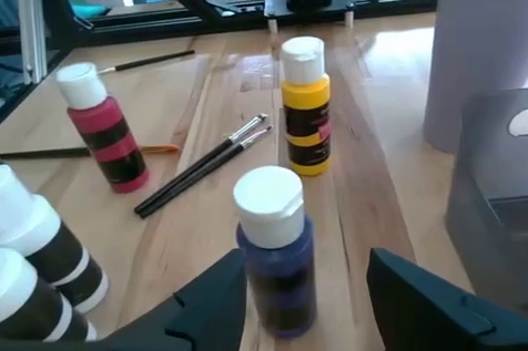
Prompt: If the photo were flipped upside down, which of the yellow-labelled bottle located at <307, 82> or the small purple-bodied bottle located at <275, 228> would end up nearer the top edge?
Response: The small purple-bodied bottle.

Prompt: Which of the yellow-labelled bottle located at <307, 82> or the small purple-bodied bottle located at <275, 228> sits with a smaller gap to the image's upper border?
Response: The yellow-labelled bottle.

